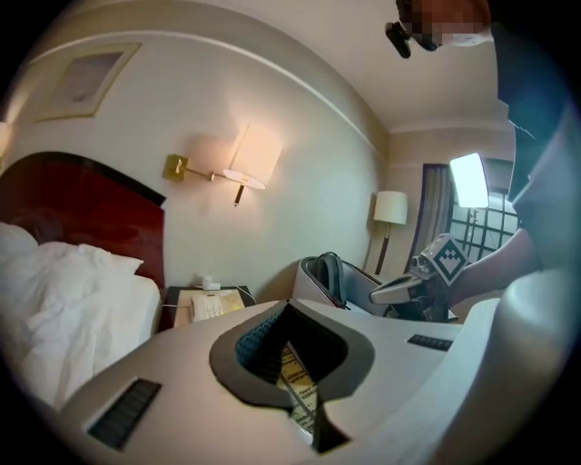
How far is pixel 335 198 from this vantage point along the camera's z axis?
4.180 feet

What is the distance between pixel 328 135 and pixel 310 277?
1.215m

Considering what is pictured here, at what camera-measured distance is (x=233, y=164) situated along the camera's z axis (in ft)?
1.861

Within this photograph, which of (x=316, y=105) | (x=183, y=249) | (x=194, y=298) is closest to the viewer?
(x=194, y=298)

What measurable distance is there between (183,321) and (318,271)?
897 millimetres

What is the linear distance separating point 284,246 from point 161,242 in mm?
817

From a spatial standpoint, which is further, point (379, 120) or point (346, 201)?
point (379, 120)

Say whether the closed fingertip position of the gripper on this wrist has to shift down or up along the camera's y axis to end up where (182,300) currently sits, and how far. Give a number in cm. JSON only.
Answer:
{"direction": "down", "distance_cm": 32.9}

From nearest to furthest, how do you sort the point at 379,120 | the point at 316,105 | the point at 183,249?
1. the point at 183,249
2. the point at 316,105
3. the point at 379,120

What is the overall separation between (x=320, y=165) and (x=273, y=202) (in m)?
0.550

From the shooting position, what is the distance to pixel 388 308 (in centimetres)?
89.3

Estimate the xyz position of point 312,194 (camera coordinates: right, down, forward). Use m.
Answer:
(0.210, -0.283, 1.113)

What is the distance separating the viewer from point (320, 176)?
112.7 centimetres

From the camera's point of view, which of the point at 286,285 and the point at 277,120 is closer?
the point at 277,120

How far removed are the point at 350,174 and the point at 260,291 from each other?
1.445 metres

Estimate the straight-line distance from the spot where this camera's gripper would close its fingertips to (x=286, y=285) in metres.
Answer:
1.131

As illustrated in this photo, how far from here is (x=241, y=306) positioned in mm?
689

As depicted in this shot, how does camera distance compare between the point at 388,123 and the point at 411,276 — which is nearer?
the point at 411,276

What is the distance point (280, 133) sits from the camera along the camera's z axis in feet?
2.818

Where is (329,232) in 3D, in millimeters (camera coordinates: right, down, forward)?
(419, 33, 1318)

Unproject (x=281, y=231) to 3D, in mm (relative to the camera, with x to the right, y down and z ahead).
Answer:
(-42, 18, 1019)

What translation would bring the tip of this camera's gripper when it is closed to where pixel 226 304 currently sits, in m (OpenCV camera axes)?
(-0.343, 0.365, 0.555)

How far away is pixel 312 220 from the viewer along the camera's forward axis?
1.163 meters

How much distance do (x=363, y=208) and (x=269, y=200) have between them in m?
1.296

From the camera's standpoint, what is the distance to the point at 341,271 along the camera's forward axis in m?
1.077

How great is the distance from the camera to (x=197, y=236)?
28.13 inches

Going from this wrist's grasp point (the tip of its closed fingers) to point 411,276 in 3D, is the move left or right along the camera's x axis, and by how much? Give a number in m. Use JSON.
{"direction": "right", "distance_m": 0.239}
